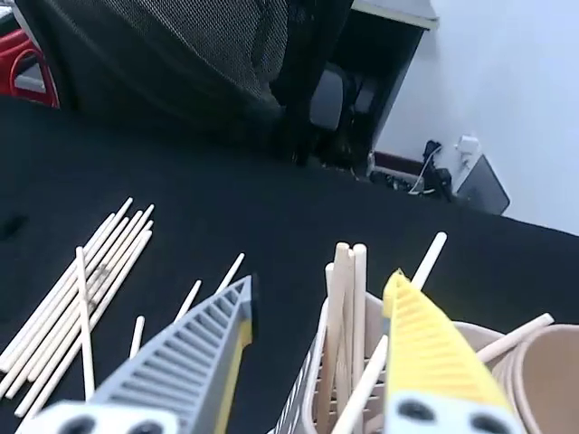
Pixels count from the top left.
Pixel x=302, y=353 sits 34.0 cm from the camera.
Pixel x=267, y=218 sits 44.0 cm from the camera.
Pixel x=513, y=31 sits 143.9 cm from the camera.
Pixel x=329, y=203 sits 47.9 cm from the camera.
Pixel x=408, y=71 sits 166.4 cm from the camera.
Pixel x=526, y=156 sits 127.1 cm from the camera.
